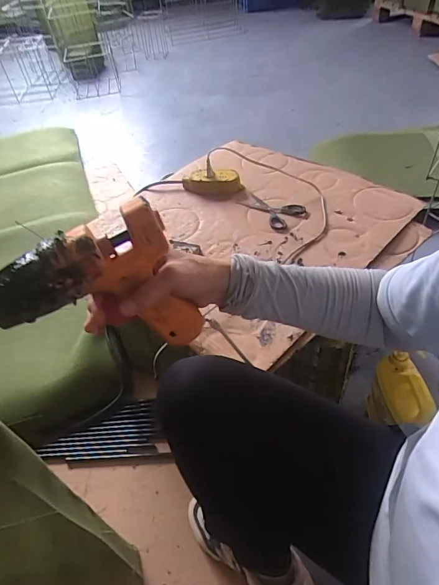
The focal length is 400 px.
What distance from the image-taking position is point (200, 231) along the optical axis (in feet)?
2.733

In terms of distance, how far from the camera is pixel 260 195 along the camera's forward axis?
0.903 m

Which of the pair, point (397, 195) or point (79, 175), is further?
point (79, 175)

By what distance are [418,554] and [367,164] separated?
176.6cm

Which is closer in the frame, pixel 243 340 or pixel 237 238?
pixel 243 340

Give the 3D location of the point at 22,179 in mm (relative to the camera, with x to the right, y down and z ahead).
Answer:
(-753, -434, 1522)

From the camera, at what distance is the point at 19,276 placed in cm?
30.7

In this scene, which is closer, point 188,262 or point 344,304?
point 188,262

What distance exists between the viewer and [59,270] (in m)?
0.312

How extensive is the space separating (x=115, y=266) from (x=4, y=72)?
2.641 m

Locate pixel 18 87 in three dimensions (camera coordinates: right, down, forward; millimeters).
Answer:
(-1179, -1209, 2337)

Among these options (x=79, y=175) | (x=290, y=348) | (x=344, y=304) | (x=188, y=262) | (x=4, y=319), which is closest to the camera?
(x=4, y=319)

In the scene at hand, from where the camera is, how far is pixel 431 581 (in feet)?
0.889

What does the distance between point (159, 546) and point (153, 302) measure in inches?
24.13

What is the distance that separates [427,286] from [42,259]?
0.325 metres

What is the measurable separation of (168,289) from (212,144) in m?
1.850

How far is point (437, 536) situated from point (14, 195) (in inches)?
62.35

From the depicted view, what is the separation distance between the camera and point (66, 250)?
0.312 meters

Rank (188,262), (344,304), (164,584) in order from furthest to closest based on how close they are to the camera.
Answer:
(164,584) > (344,304) > (188,262)

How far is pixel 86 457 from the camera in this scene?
2.851 ft

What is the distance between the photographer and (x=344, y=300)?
0.432 m

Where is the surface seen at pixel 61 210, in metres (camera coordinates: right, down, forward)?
(-0.574, -0.298, 1.448)

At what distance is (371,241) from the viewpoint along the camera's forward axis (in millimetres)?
766
